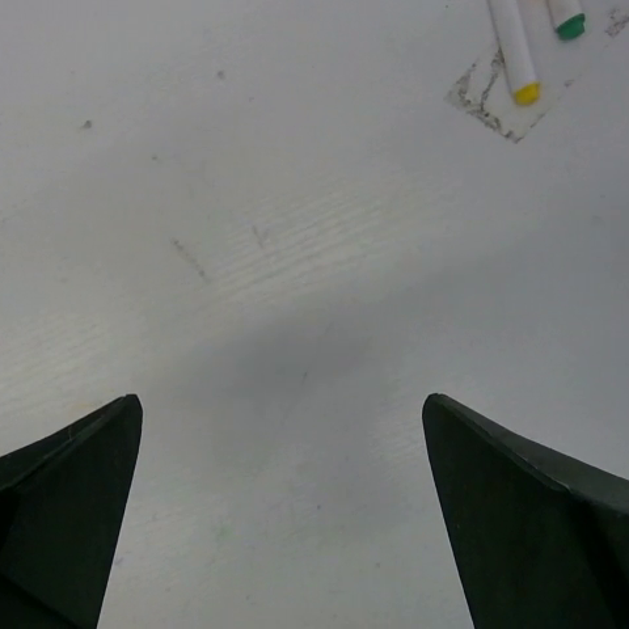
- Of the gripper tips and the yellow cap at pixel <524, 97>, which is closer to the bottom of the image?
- the gripper tips
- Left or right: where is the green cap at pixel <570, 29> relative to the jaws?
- right
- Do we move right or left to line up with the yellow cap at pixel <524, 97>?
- right
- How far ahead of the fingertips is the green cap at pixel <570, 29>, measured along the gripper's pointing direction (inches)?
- 7.4 in
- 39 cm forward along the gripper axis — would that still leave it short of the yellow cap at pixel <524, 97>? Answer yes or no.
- no
